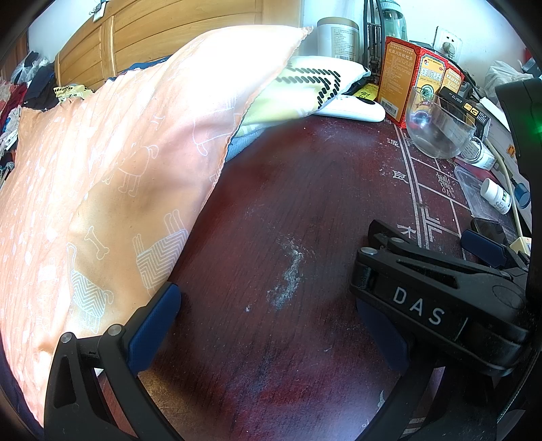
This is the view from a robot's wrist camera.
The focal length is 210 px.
Between the point at (100, 295) and the point at (215, 87), the one that comes first in depth is the point at (100, 295).
The point at (294, 301) appears at a camera distance of 9.1 cm.
The point at (160, 316) has a depth from the camera of 7.3 cm.
Comparing the point at (381, 95) and the point at (206, 176), the smaller distance from the camera belongs to the point at (206, 176).
